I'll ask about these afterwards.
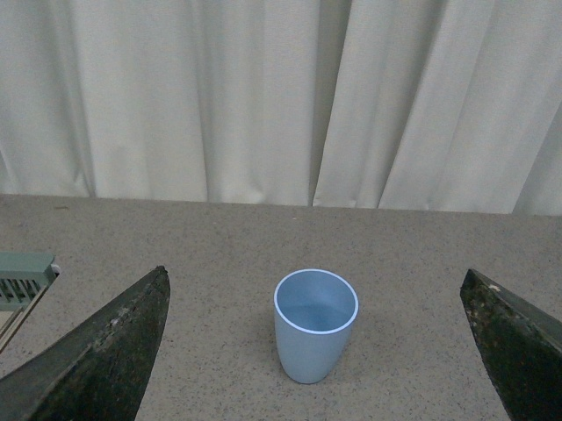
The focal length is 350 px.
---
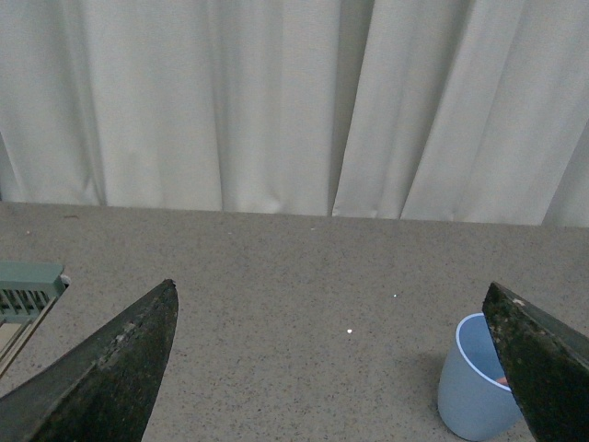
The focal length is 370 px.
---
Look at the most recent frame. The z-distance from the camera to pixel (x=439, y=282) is 53.6 centimeters.
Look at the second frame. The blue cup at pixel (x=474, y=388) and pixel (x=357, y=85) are 41.6 centimeters apart.
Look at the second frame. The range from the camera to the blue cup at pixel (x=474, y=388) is 30.1 centimeters.
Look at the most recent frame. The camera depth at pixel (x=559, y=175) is 61.7 centimeters.
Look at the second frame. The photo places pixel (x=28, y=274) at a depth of 46.9 centimeters.
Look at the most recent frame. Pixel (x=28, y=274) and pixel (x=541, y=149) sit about 78.1 centimeters from each other.
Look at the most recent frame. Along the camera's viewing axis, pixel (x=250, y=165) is 61.6 centimeters out.
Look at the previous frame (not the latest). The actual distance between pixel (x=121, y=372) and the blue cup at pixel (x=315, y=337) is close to 24.3 centimeters.
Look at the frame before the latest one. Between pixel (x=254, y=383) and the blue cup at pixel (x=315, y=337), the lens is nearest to the blue cup at pixel (x=315, y=337).
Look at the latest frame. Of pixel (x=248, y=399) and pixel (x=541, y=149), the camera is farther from pixel (x=541, y=149).
